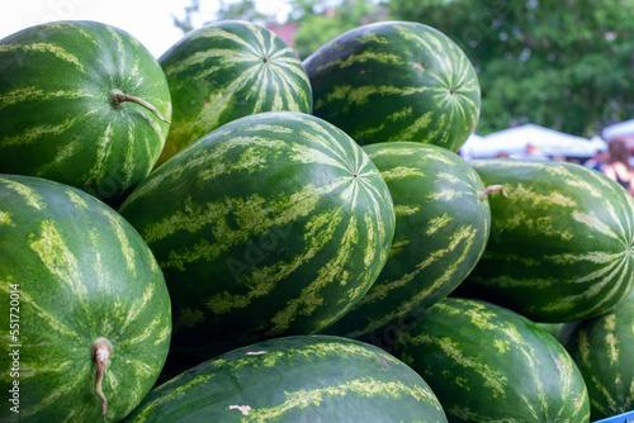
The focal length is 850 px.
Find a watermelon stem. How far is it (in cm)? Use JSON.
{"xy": [100, 367], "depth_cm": 83.4}
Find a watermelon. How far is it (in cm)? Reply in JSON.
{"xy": [263, 231], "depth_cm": 97.7}
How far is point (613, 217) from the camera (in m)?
1.293
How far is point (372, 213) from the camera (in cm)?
102.0
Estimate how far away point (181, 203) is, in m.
1.025
